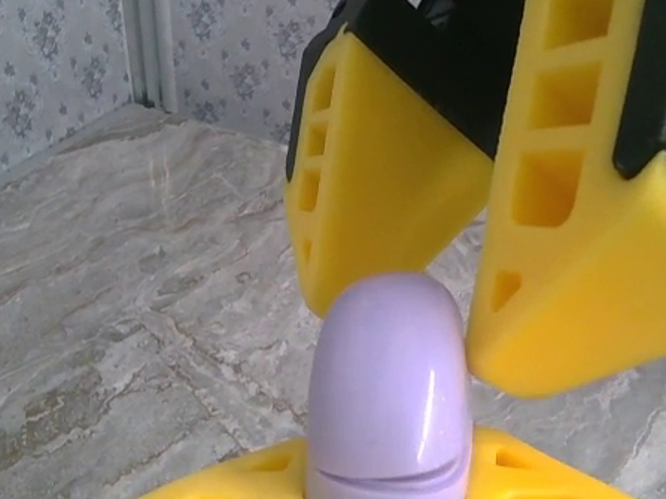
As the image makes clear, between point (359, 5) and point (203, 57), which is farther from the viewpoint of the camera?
point (203, 57)

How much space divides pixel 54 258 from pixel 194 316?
13.8 cm

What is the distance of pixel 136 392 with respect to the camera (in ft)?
1.31

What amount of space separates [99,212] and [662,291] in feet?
1.82

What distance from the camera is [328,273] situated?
0.417 feet

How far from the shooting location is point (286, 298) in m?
0.48

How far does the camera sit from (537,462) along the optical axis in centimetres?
7.6

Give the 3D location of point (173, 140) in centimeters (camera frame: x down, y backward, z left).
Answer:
(-12.4, -68.0, 18.1)

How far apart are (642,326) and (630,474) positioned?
0.37 meters

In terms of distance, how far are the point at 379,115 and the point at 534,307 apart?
7.2 centimetres

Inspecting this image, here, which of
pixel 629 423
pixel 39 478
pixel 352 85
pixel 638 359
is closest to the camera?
pixel 638 359

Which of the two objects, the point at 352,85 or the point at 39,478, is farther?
the point at 39,478

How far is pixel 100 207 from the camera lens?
0.56m

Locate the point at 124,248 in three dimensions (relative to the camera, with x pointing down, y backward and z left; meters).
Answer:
(-0.001, -0.519, 0.179)

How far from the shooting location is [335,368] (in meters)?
0.07

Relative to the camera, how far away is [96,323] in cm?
44.7

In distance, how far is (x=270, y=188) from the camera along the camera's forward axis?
617mm
